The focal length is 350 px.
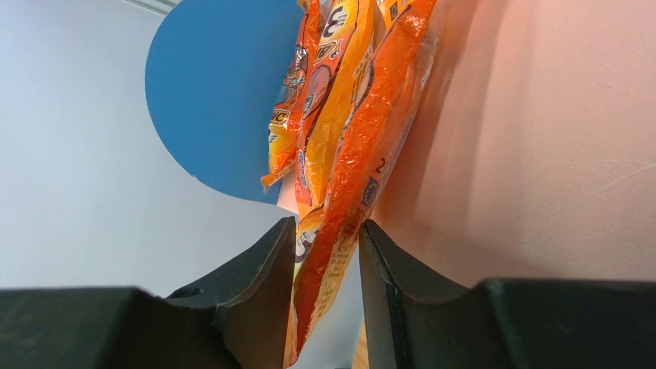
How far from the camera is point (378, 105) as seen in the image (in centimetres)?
12.0

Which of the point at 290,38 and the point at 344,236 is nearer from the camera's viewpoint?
the point at 344,236

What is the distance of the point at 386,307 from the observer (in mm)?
67

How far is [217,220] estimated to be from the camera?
0.74m

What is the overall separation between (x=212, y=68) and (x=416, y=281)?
0.901ft

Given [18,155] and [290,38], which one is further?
[18,155]

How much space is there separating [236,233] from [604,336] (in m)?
0.77

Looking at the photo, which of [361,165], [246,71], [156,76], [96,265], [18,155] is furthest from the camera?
[96,265]

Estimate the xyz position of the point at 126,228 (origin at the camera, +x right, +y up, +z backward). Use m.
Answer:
(-0.393, -0.086, -0.666)

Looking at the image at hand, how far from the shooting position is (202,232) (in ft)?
2.38

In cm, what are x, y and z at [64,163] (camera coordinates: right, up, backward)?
(-47.4, 3.7, -61.0)

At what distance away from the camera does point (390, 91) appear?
120 millimetres

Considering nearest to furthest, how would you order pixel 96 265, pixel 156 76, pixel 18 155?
pixel 156 76 → pixel 18 155 → pixel 96 265

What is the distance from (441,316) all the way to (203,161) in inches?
11.10

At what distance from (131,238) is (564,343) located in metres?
0.77

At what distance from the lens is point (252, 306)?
0.207ft

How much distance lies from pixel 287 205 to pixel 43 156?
551 millimetres

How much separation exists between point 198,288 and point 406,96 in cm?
9.5

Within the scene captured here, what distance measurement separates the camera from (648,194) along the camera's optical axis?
0.08 m

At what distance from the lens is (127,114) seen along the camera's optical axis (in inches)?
25.17

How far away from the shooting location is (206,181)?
0.30 meters

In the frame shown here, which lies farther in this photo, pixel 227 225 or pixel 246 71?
pixel 227 225

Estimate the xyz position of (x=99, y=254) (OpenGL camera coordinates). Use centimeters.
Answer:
(-43.9, -13.5, -65.4)
